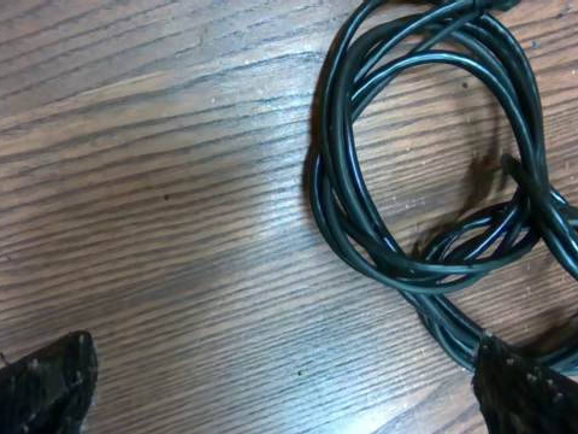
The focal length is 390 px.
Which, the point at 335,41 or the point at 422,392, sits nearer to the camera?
the point at 335,41

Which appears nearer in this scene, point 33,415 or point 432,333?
point 33,415

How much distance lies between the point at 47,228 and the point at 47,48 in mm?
64

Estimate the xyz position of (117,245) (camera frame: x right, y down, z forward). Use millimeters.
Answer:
(-66, 11, 150)

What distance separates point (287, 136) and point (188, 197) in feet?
0.15

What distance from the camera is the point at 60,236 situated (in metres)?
0.15

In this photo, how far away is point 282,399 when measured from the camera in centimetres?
17.0

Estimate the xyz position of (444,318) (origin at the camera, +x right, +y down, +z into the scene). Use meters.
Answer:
(0.062, 0.041, 0.155)

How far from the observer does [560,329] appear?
0.624 ft

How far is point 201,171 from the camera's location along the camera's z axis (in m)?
0.15

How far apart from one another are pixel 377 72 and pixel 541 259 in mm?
119

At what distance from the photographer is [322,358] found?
17.1cm

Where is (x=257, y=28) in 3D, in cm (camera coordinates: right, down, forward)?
(-1.2, -7.2, 14.9)

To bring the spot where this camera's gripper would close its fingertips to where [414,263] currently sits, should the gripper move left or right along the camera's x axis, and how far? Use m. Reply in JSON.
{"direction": "right", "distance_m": 0.044}

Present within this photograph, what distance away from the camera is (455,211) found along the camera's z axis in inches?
6.78

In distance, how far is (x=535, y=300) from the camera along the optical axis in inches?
7.30

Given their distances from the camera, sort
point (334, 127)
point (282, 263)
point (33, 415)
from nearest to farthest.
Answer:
point (33, 415) < point (334, 127) < point (282, 263)

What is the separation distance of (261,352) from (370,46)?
0.426ft

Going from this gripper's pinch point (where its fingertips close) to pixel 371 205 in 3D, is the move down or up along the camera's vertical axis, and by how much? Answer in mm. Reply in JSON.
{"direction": "up", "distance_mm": 38}

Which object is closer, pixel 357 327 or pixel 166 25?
pixel 166 25

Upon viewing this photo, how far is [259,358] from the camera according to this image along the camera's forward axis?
6.53 inches

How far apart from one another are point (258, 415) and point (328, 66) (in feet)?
0.48

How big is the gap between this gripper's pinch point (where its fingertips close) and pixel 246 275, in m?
0.07

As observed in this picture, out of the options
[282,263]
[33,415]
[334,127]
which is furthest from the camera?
[282,263]

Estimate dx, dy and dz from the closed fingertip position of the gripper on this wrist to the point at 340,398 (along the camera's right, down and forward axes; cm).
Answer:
(2.3, 4.7, 8.0)

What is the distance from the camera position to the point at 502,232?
148 millimetres

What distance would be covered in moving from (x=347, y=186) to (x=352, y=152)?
13 millimetres
